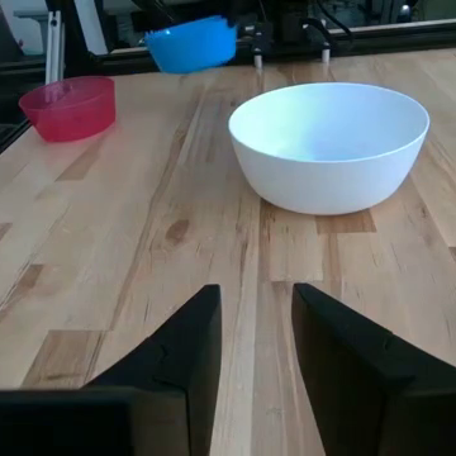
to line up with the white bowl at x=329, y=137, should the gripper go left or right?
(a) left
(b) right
(b)
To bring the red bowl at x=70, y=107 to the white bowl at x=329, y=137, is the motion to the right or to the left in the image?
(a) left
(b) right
(b)
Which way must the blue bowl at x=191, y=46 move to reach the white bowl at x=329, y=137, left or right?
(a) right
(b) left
(a)
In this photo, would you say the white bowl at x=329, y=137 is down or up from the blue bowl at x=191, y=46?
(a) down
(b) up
(a)
